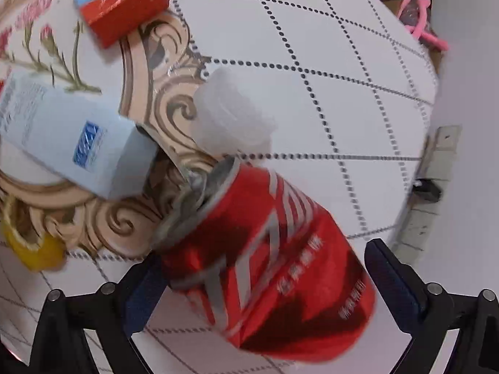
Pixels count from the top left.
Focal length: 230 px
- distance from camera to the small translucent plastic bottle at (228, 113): 12.7 centimeters
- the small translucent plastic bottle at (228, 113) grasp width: 4.2 centimeters
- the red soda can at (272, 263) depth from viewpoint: 8.5 centimeters
